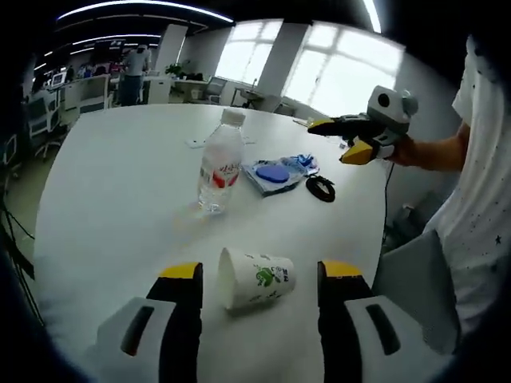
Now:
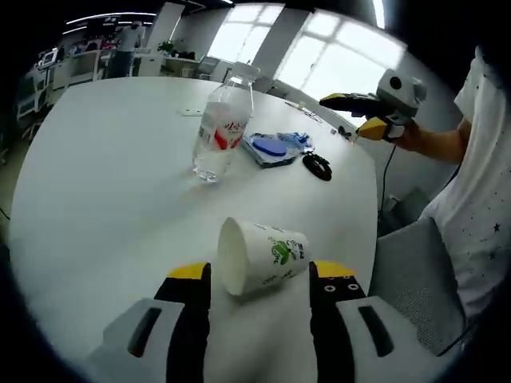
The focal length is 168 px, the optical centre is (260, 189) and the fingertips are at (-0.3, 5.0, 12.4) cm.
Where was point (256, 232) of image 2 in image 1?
[244, 260]
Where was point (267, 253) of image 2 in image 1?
[252, 278]
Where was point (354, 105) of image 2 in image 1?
[343, 129]
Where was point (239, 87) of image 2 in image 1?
[232, 130]
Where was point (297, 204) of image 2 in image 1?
[296, 229]
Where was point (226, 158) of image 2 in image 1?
[225, 194]
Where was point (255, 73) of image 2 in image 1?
[241, 119]
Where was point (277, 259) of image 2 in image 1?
[261, 282]
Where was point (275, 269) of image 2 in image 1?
[259, 290]
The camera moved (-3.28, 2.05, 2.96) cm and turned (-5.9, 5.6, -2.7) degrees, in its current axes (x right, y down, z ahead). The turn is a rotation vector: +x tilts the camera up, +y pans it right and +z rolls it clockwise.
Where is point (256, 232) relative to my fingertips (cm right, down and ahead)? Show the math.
Match in image 1: (244, 260)
Lens distortion: small
Corrected for the turn = (244, 260) rotated by (5.9, -5.6, 2.7) degrees = (225, 240)
Parallax in x = 225 − 256 = -31 px
Pixels from centre = 225 − 260 = -35 px
Depth = (focal length × move right − pixels from centre × move ahead) / parallax = (168 × (-3.28) − (-35) × 2.96) / (-31) = (-551.04 − (-103.6)) / (-31) = -447.44 / (-31) = 14.4 cm
Right of the camera = (x − centre x) × depth / focal length = (256 − 260) × 14.4 / 168 = -0.3 cm
Down from the camera = (y − centre y) × depth / focal length = (232 − 189) × 14.4 / 168 = 3.7 cm
Offset = (right, down, depth) − fingertips = (-0.3, 3.7, 14.4) − (-0.3, 5.0, 12.4) = (0.0, -1.3, 2.0) cm
Between the fingers? no
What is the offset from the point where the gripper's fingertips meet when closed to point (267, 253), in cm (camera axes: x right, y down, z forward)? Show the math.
Match in image 1: (252, 278)
Lens distortion: small
Corrected for the turn = (252, 278) rotated by (5.9, -5.6, 2.7) degrees = (233, 257)
Parallax in x = 233 − 267 = -34 px
Pixels from centre = 233 − 260 = -27 px
Depth = (focal length × move right − pixels from centre × move ahead) / parallax = (168 × (-3.28) − (-27) × 2.96) / (-34) = (-551.04 − (-79.92)) / (-34) = -471.12 / (-34) = 13.9 cm
Right of the camera ≈ 0.6 cm
Down from the camera ≈ 5.6 cm
Offset = (right, down, depth) − fingertips = (0.6, 5.6, 13.9) − (-0.3, 5.0, 12.4) = (0.9, 0.6, 1.5) cm
Between the fingers? maybe
